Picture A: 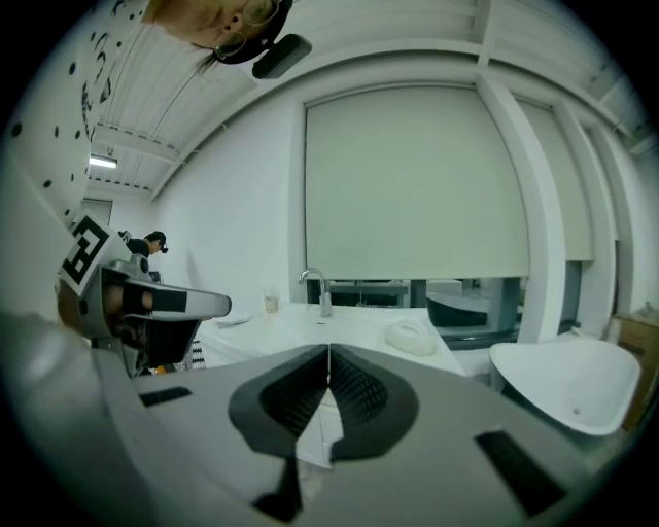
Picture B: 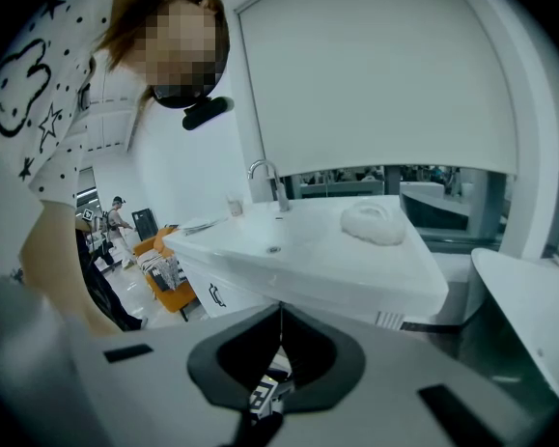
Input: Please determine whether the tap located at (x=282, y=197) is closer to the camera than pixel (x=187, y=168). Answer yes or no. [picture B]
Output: Yes.
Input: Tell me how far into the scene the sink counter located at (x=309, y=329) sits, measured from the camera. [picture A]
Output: Approximately 698 mm.
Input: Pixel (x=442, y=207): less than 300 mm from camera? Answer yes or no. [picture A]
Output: No.
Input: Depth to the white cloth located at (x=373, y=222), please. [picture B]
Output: Approximately 310 mm.
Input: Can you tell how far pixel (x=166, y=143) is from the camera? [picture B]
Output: Approximately 1285 mm.
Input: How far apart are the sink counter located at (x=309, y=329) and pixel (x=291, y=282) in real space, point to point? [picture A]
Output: Approximately 363 mm.
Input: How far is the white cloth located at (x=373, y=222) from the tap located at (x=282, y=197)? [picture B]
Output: Approximately 413 mm.
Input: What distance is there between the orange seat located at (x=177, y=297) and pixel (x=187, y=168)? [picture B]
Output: Approximately 1105 mm.
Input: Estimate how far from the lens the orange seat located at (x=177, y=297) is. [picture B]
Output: Approximately 920 mm.
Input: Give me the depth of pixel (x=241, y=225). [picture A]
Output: Approximately 1089 mm.
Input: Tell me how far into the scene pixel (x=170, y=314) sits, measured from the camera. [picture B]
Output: Approximately 1066 mm.
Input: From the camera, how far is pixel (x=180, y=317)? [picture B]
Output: Approximately 1030 mm.
